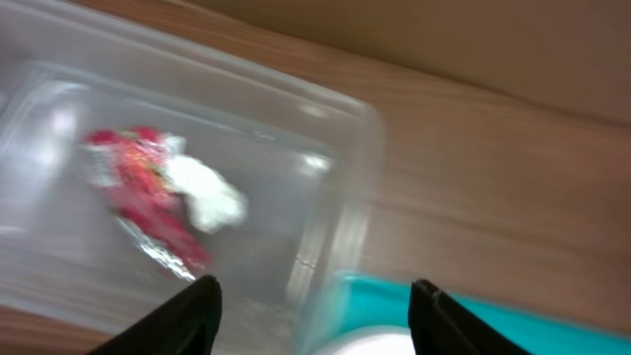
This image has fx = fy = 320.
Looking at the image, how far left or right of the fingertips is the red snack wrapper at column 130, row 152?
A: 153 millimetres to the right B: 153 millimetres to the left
B
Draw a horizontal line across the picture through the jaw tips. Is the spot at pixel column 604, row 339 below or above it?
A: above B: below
B
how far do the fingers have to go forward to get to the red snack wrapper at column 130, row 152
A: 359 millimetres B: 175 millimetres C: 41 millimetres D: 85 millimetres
B
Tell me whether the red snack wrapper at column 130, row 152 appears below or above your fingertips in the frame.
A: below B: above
B
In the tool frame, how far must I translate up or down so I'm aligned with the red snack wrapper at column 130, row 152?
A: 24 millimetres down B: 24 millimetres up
A
